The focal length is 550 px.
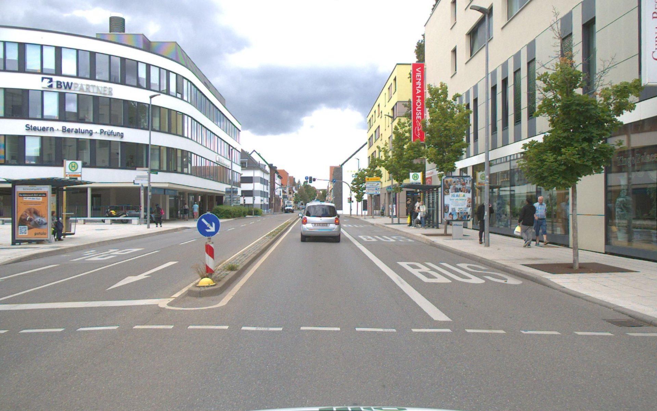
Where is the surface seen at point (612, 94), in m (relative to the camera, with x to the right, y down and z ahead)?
(6.69, -2.47, 13.26)

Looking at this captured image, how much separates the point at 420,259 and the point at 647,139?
22.5 feet

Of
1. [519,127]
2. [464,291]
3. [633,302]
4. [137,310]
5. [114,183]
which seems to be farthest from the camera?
[114,183]

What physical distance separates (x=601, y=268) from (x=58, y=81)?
46.0 metres

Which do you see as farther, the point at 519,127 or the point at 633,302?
the point at 519,127

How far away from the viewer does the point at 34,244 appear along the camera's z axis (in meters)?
22.4

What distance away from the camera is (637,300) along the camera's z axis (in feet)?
29.6

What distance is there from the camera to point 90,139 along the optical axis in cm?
4835

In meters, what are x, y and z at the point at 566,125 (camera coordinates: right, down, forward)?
(5.52, -1.74, 13.09)

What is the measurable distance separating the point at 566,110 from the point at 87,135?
44365 mm

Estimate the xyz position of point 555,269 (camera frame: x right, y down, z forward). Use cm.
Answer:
(508, 148, 1266)

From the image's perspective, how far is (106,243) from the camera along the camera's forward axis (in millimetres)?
22896

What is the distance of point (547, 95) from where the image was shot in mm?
13894

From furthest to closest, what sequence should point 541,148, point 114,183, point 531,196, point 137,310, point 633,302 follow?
point 114,183, point 531,196, point 541,148, point 633,302, point 137,310

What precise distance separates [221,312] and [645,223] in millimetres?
12729

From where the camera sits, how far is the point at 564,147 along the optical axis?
12.8 metres

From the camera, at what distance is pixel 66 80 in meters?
47.3

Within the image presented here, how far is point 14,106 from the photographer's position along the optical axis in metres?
49.9

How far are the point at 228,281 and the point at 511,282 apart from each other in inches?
229

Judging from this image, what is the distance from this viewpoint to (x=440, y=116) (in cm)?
2573

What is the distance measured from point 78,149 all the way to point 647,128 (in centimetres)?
4973

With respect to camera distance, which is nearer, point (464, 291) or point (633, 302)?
point (633, 302)

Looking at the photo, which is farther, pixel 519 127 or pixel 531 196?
pixel 519 127
